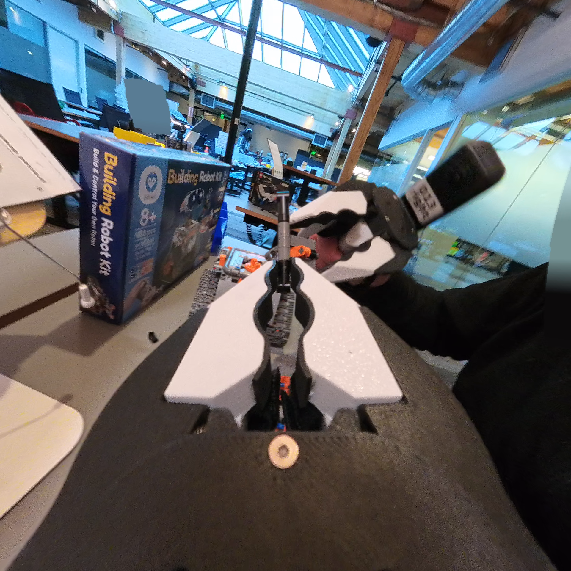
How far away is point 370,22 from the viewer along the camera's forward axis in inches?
121.71

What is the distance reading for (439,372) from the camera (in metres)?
0.491

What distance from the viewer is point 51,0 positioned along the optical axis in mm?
4492

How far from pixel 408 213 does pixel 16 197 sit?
0.350 m

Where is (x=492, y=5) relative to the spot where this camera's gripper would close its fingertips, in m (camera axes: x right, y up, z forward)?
(1.647, 2.218, 1.759)

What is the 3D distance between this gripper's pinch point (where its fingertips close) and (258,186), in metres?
2.015

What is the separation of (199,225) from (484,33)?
15.857 feet

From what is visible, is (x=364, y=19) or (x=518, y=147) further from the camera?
(x=364, y=19)

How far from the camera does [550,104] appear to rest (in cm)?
224.0

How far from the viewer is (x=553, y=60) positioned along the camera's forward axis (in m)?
2.207

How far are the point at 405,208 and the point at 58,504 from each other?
1.005ft

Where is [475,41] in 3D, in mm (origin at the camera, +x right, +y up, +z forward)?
(2435, 3128, 3068)

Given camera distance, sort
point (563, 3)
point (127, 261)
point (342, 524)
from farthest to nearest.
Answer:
point (563, 3), point (127, 261), point (342, 524)

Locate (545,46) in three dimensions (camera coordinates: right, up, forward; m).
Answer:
(2.551, 2.341, 2.347)

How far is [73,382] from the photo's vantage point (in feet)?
0.811

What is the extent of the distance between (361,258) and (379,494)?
0.586ft

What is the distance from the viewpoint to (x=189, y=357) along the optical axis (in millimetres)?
74

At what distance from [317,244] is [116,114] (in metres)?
4.130

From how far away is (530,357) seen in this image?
297 mm

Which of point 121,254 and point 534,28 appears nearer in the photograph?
point 121,254

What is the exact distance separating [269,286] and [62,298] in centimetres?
39.0

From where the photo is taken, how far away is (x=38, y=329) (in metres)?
0.288

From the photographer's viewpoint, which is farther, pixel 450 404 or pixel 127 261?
pixel 127 261

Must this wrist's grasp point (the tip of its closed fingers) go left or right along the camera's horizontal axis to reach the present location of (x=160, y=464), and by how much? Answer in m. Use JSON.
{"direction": "left", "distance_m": 0.025}

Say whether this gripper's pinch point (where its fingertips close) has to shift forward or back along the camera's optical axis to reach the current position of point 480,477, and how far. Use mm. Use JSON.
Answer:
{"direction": "back", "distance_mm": 103}

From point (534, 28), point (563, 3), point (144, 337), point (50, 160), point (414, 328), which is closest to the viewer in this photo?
point (50, 160)

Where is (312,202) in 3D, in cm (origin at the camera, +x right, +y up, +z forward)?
(2.3, 7.0, 20.3)
